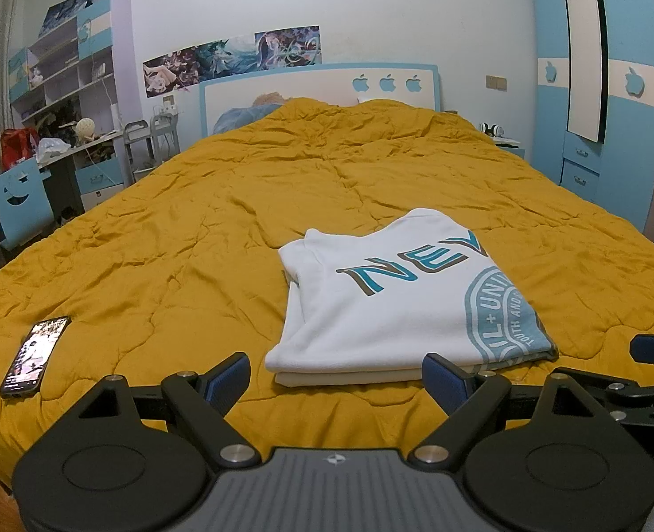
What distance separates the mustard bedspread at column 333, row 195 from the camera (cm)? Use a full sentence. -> By my estimate, the mustard bedspread at column 333, row 195 is 74.5 centimetres from the camera.
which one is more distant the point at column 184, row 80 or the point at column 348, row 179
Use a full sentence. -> Of the point at column 184, row 80 and the point at column 348, row 179, the one sitting further away is the point at column 184, row 80.
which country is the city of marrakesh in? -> morocco
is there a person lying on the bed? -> no, nobody is lying on the bed.
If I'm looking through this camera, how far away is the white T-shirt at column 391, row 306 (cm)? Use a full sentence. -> In camera coordinates, the white T-shirt at column 391, row 306 has a depth of 29.1 centimetres.
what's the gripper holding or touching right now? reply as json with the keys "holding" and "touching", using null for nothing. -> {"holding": null, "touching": null}
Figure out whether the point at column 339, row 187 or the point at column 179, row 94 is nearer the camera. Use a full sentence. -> Between the point at column 179, row 94 and the point at column 339, row 187, the lens is nearest to the point at column 339, row 187.
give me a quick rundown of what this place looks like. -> it's a bedroom with light walls and blue and white furniture, including a headboard with apple shapes on it. a big bed takes up most of the view, with some folded clothing and a phone lying on it. there are posters on the wall and a cluttered desk with shelves over on the left.
